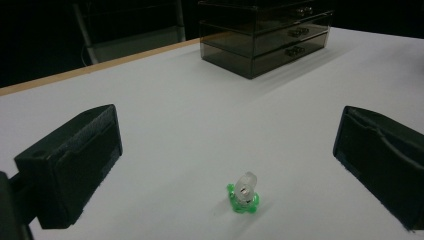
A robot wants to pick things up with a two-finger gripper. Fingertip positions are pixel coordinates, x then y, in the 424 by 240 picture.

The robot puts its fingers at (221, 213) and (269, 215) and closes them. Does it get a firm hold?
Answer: No

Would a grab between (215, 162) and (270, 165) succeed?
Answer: No

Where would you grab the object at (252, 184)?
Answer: [[218, 191], [270, 198]]

